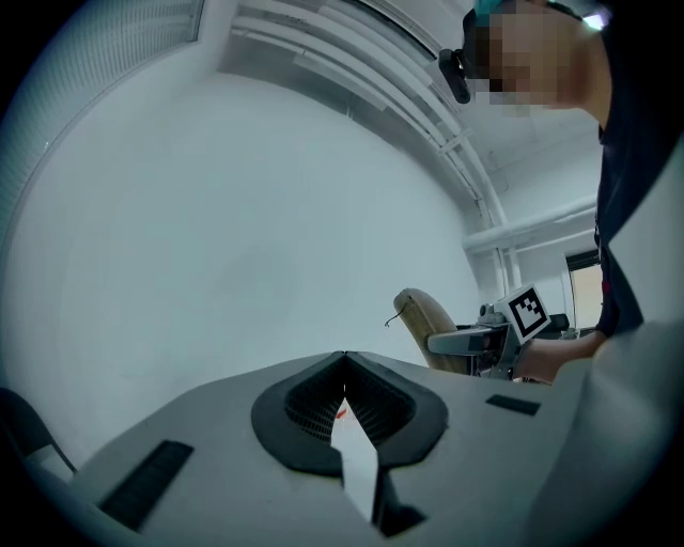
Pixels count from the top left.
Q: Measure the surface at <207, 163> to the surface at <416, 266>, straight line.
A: 125cm
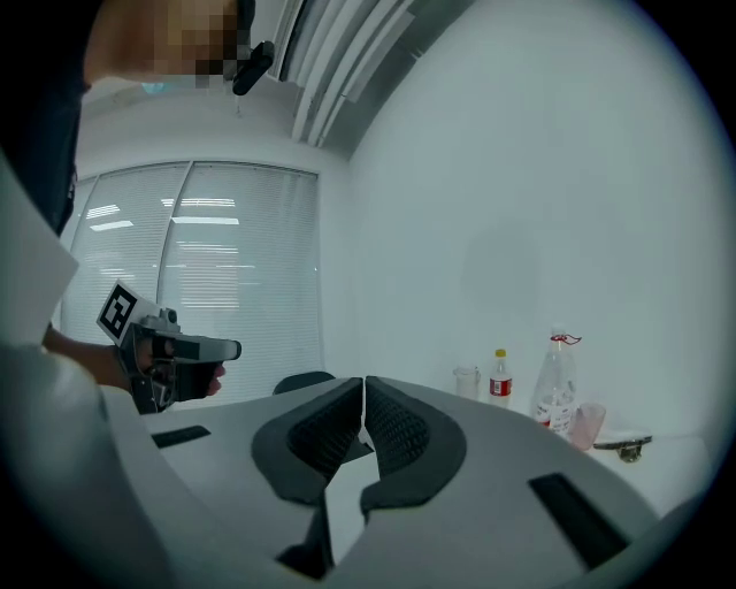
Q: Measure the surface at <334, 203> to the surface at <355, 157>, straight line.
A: 55cm
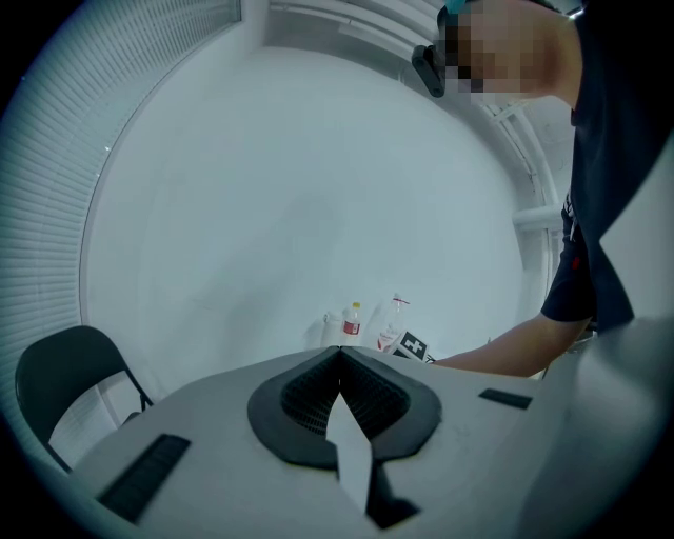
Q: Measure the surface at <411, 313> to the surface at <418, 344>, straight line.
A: 50cm
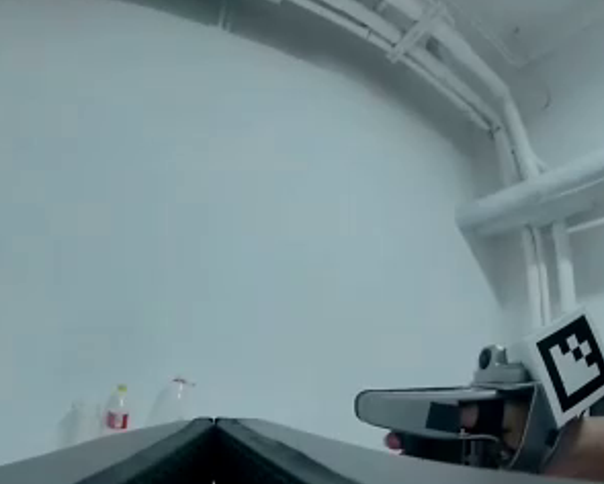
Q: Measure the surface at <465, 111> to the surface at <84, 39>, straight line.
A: 238cm
